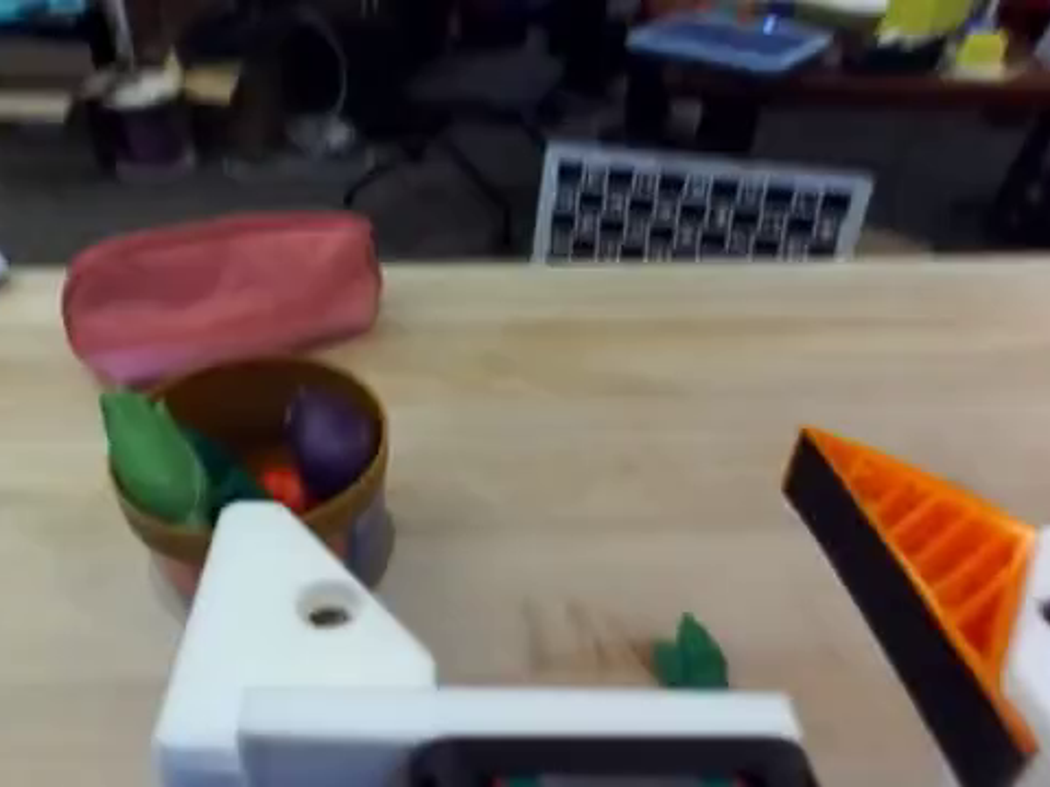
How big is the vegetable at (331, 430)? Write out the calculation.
Physical size: about 4.5 cm
Endpoints: (297, 465), (356, 406)
Apparent size = sqrt((356 - 297)^2 + (465 - 406)^2) = 83 px
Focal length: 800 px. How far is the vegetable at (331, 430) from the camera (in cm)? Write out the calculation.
Depth = focal length * physical size / apparent size = 800 * 4.5 / 83 = 43.4 cm
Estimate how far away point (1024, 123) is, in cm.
318.6
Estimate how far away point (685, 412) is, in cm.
55.9
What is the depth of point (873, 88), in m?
1.39
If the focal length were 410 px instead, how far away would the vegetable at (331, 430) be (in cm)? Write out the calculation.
Depth = focal length * physical size / apparent size = 410 * 4.5 / 83 = 22.2 cm
